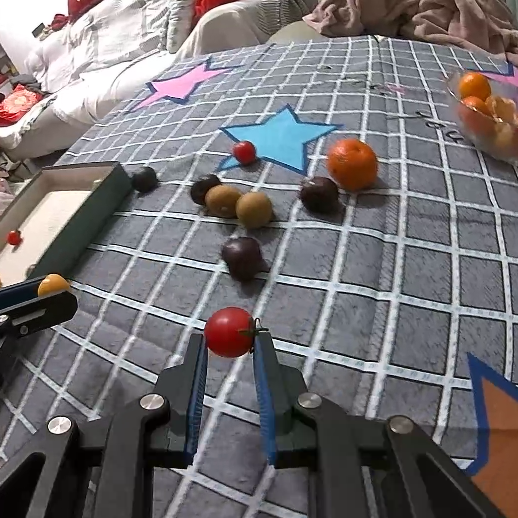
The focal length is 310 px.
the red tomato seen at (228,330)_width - 2cm
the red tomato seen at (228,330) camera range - 12cm
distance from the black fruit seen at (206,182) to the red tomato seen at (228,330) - 15cm
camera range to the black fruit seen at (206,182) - 24cm
